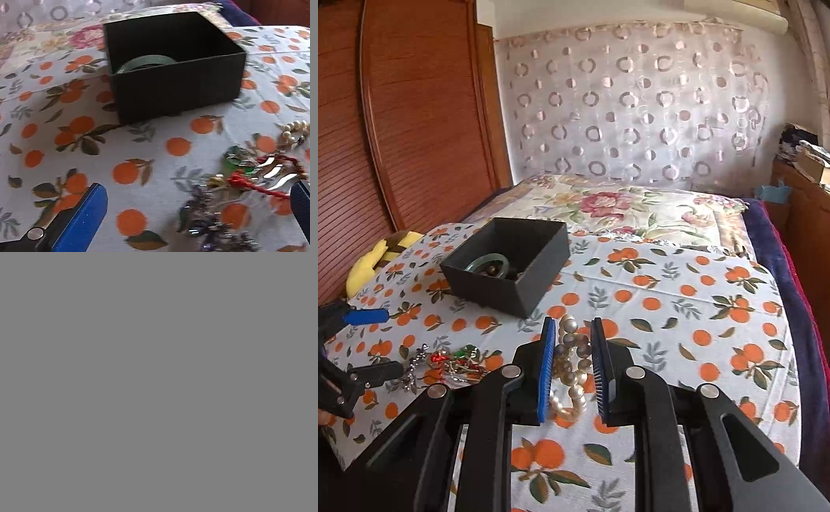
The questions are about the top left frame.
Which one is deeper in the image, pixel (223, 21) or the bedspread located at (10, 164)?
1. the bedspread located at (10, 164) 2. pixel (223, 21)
2
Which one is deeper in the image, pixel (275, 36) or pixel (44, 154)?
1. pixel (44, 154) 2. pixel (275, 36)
2
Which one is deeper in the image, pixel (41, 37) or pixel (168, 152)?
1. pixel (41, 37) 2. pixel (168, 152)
1
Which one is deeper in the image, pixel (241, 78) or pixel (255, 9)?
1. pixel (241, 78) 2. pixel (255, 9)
2
